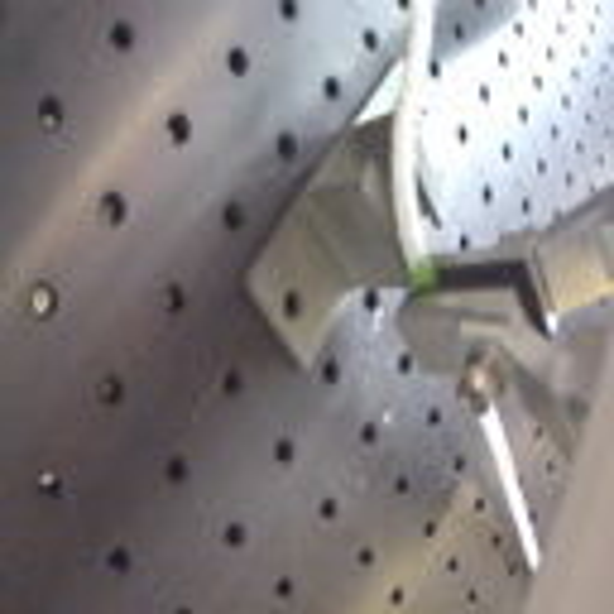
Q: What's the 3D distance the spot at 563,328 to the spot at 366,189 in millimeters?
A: approximately 177 millimeters
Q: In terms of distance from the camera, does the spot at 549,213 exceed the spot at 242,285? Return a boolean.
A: true
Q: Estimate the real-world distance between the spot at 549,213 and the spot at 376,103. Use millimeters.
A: approximately 128 millimeters
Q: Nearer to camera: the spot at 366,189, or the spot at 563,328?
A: the spot at 366,189
